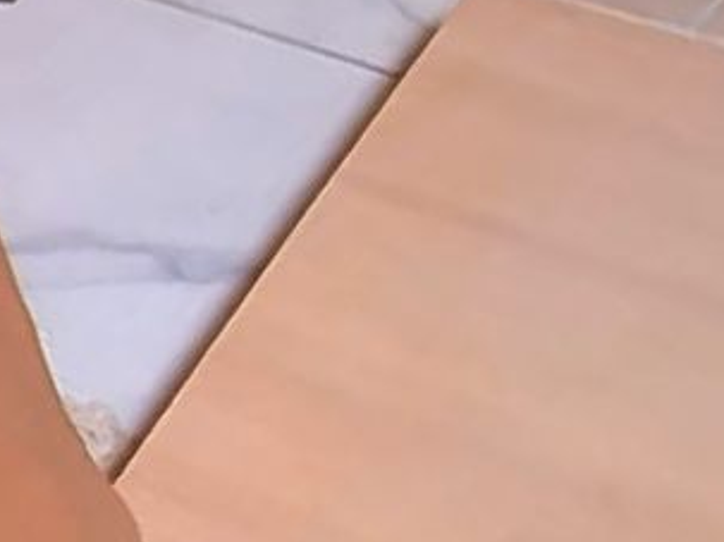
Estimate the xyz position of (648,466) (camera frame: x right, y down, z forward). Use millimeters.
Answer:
(82, 58, 424)

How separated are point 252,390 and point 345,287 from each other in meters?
0.061

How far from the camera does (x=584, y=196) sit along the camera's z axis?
0.515 meters

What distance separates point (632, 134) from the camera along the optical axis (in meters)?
0.557

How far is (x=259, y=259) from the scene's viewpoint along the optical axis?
0.502m

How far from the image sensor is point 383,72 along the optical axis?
2.021ft

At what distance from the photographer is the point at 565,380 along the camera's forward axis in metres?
0.445

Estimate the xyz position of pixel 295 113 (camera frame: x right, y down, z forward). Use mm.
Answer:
(-31, -70, 605)

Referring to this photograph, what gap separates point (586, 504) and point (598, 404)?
4.2cm

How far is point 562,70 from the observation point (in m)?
0.581

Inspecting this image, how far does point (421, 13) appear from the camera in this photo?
66.1 cm

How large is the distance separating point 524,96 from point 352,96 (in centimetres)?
8.1

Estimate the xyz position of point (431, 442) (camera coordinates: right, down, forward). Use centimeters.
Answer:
(1.9, 5.1, 41.4)

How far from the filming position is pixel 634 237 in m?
0.500

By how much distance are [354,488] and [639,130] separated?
0.227 metres

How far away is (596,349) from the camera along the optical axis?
0.458 metres
